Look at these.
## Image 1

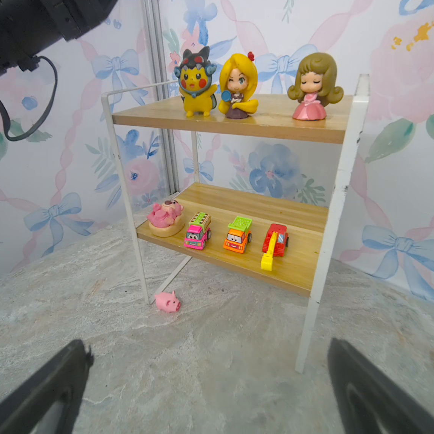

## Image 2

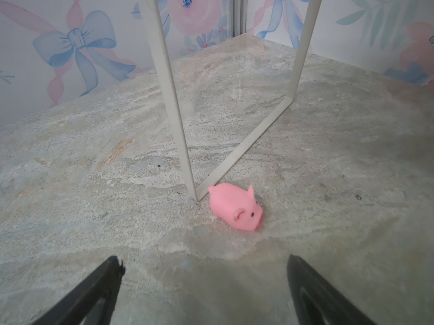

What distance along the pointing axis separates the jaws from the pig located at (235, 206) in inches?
2
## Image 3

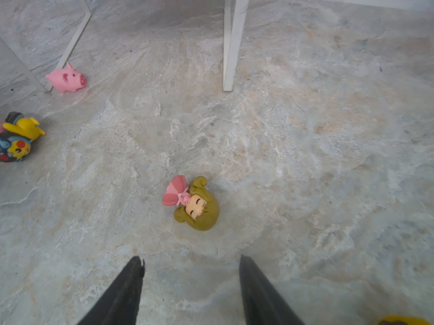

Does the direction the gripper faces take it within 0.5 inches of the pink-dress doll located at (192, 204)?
No
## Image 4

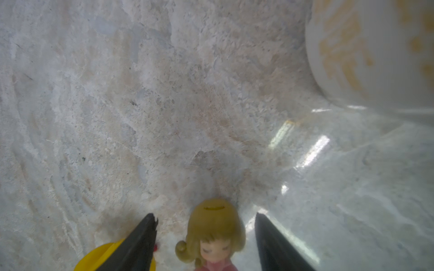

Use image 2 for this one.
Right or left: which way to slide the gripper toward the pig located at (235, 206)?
right
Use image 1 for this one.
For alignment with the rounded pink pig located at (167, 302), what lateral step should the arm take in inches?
3 left
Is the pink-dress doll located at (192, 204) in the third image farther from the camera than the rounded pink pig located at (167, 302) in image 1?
No
